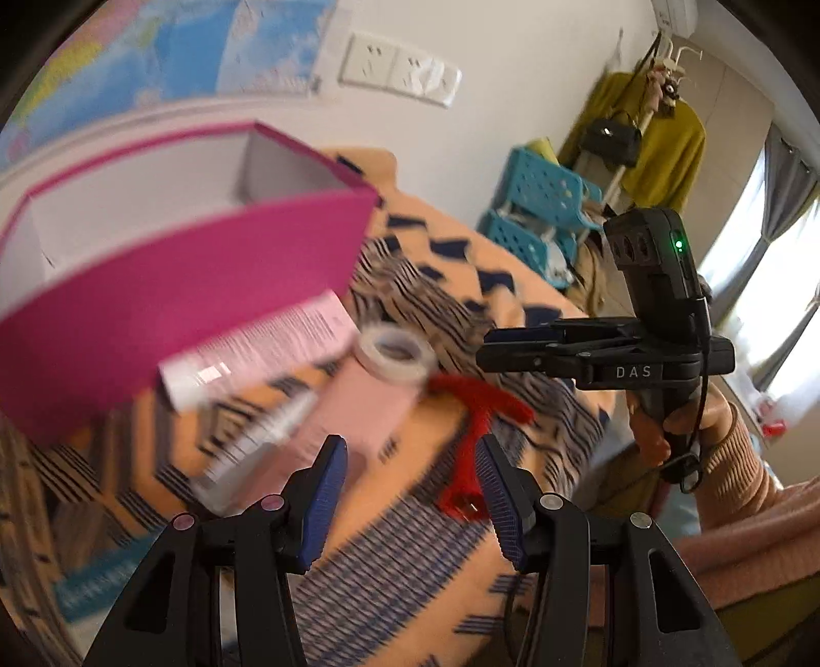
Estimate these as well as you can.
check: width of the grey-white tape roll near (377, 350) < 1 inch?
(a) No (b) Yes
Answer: (a)
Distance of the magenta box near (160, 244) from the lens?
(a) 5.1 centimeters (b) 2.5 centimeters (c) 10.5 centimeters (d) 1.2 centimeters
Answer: (c)
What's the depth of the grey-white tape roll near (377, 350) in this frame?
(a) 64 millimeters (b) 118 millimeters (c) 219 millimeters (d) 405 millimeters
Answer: (c)
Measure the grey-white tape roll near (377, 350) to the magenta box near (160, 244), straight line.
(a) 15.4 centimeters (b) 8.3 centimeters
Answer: (a)
